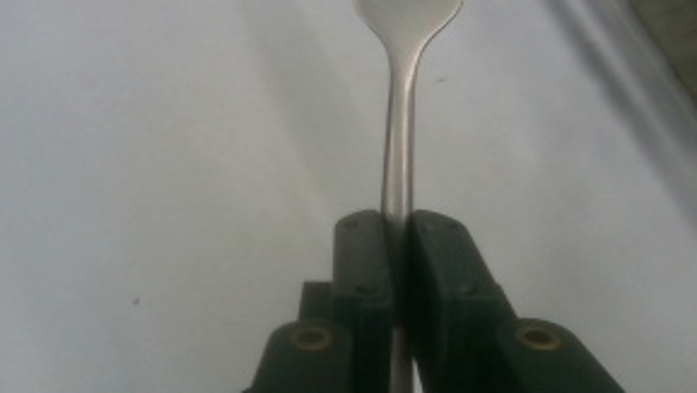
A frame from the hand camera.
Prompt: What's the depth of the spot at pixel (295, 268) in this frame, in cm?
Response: 17.9

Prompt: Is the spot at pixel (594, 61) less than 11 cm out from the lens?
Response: No

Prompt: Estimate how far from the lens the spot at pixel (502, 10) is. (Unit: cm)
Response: 19.5

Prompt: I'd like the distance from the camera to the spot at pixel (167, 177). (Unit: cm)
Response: 19.1

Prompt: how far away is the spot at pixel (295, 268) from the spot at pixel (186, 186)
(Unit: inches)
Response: 2.0

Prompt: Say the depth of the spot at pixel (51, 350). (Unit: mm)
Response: 180

